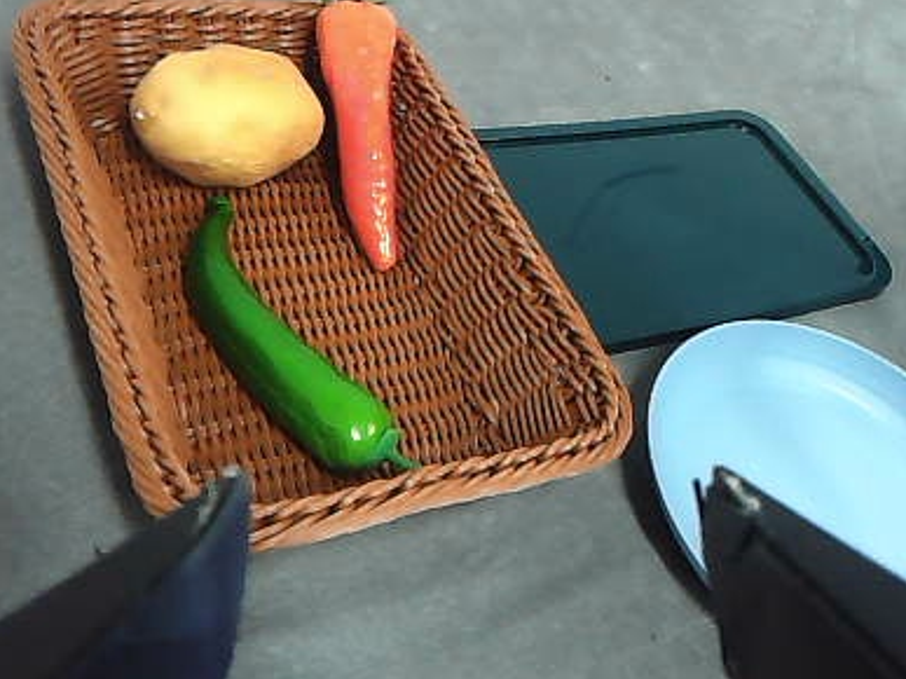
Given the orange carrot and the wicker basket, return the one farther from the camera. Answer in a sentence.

In terms of distance to the camera, between the orange carrot and the wicker basket the larger belongs to the orange carrot.

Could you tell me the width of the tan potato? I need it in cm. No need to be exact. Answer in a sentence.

Measured across, the tan potato comes to 9 cm.

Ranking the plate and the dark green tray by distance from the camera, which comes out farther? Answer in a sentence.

Of the pair the plate and the dark green tray, the one farther out is the dark green tray.

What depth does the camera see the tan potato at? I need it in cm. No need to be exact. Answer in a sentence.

From where the picture was taken, the tan potato is about 46 cm away.

